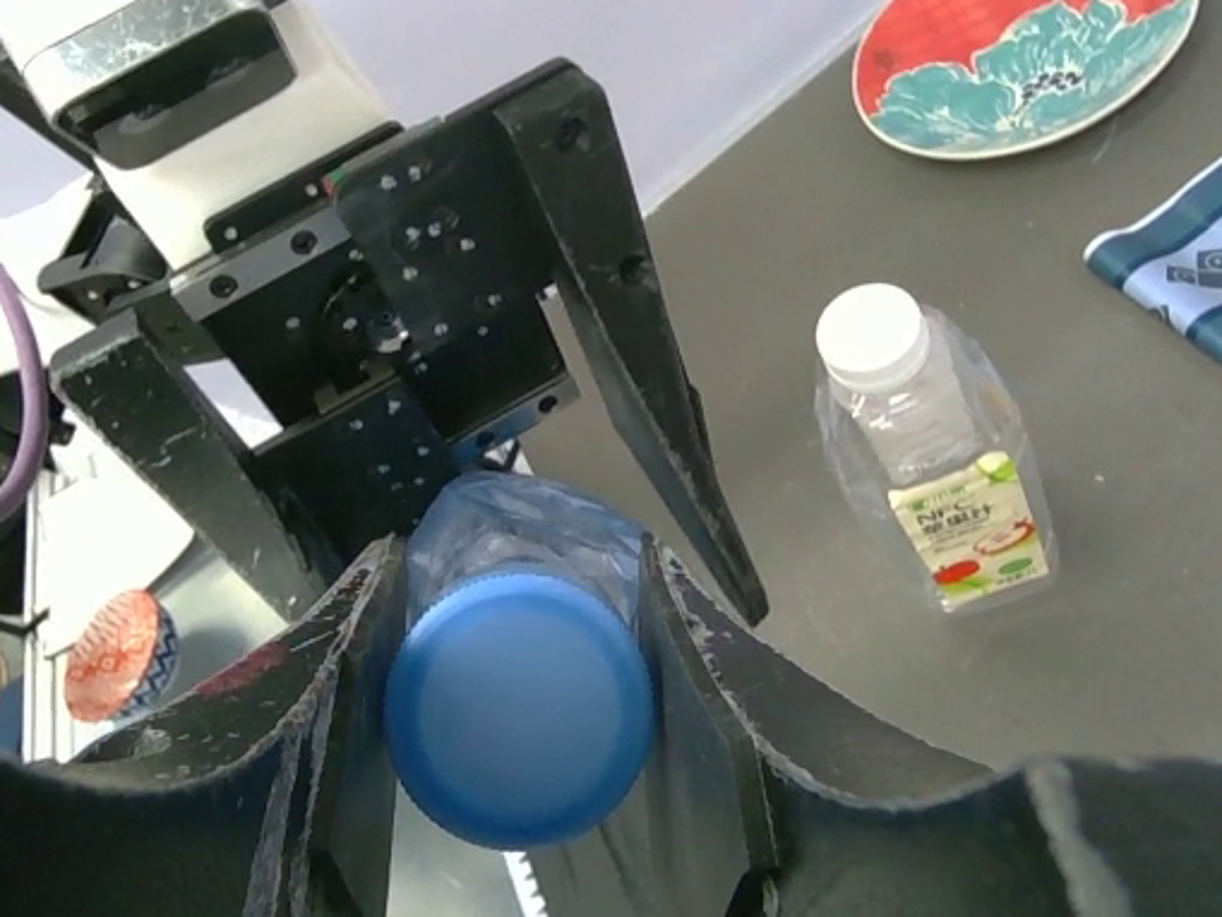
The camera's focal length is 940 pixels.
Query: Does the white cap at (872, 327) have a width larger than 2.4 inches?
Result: No
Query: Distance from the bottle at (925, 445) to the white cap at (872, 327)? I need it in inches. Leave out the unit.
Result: 2.2
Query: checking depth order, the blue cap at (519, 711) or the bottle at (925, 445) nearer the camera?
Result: blue cap
